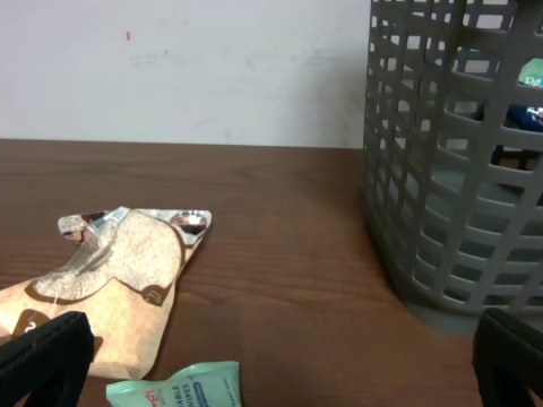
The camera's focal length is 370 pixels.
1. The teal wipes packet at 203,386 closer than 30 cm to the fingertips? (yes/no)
yes
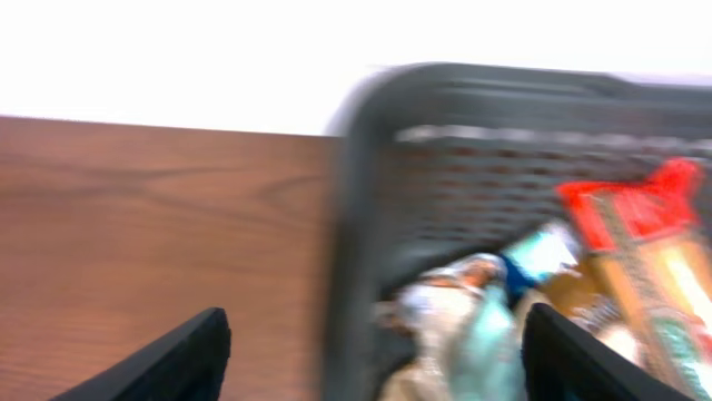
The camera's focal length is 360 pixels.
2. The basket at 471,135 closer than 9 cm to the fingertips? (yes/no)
no
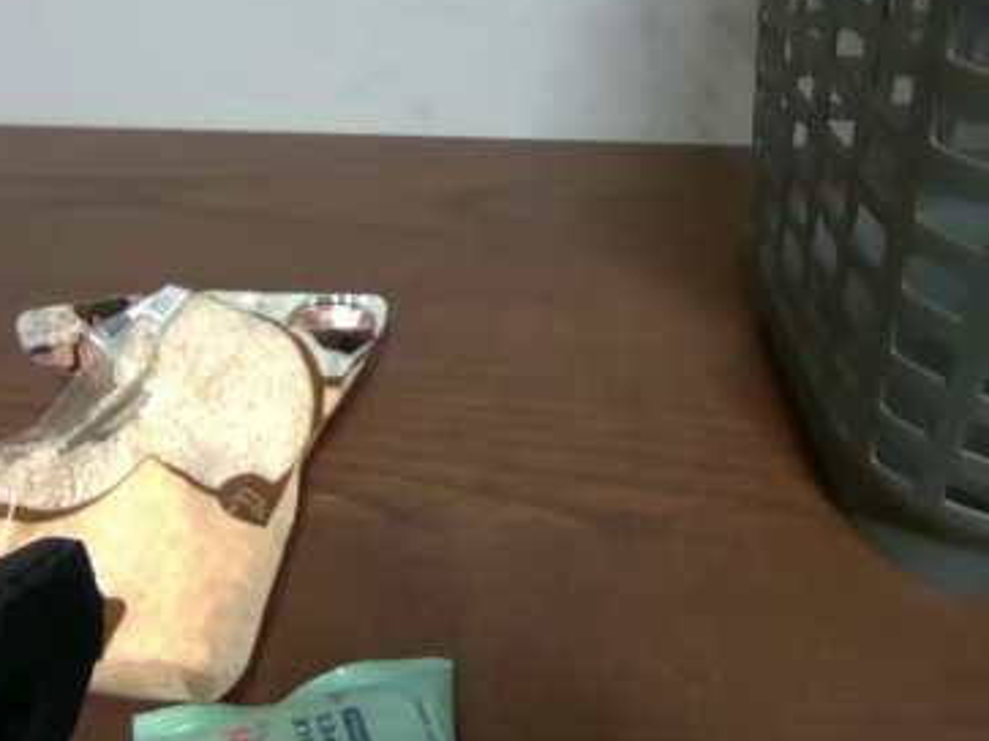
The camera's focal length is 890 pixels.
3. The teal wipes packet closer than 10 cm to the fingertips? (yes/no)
no
